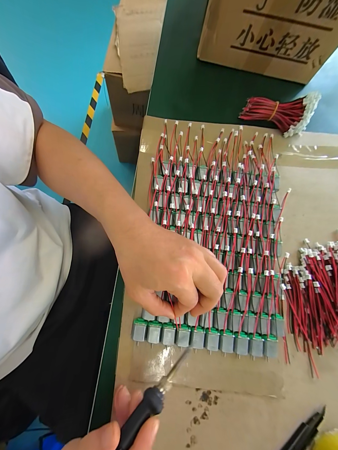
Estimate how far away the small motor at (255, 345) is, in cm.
23.9
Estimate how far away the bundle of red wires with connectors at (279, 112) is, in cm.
29.1
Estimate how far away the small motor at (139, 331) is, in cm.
23.9
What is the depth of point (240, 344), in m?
0.231
